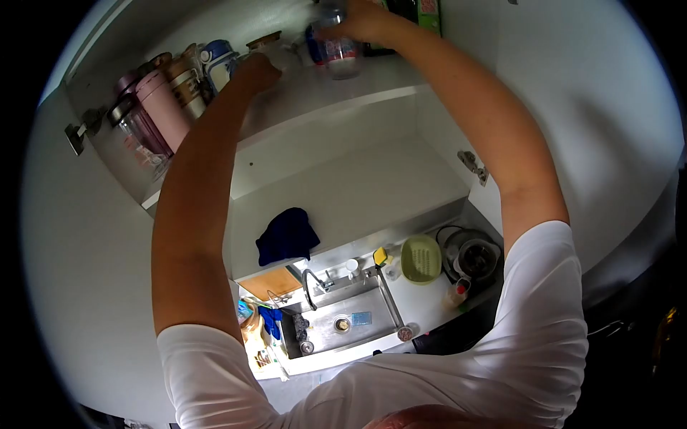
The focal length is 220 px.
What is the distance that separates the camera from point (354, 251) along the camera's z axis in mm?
1423

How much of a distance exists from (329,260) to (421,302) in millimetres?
649

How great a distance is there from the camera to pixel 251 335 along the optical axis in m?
1.090

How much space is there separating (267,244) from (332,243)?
17.7 centimetres

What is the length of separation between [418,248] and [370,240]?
1.065ft

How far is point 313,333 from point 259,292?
477 mm

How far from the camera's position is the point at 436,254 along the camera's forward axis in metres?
1.284

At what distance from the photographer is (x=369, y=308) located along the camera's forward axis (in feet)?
4.795

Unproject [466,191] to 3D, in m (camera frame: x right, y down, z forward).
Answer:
(0.317, -0.073, 0.589)

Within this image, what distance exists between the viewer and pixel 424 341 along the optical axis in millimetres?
1573

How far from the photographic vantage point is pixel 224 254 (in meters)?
0.593

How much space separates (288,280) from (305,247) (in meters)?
0.801

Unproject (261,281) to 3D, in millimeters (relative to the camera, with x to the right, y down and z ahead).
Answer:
(-576, 391, 1189)

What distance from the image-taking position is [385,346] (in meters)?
1.059

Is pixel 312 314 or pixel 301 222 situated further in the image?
pixel 312 314

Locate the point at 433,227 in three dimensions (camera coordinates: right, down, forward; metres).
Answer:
(0.510, 0.080, 1.437)

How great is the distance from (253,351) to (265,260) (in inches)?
40.53

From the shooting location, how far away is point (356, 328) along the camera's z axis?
1.374 meters

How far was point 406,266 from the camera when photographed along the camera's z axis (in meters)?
1.321
